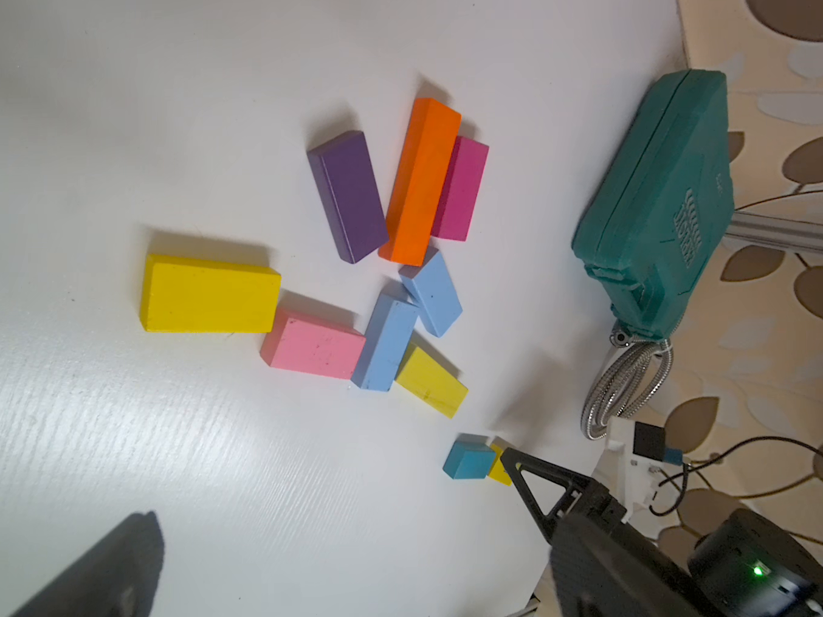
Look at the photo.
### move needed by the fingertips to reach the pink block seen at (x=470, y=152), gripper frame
2.8 in to the right, 2.0 in up, 8.1 in forward

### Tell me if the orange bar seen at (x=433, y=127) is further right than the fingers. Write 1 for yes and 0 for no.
1

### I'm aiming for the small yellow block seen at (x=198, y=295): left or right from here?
left

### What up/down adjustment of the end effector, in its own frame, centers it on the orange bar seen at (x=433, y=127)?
2.6 in up

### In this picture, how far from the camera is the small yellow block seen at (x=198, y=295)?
around 7.2 in

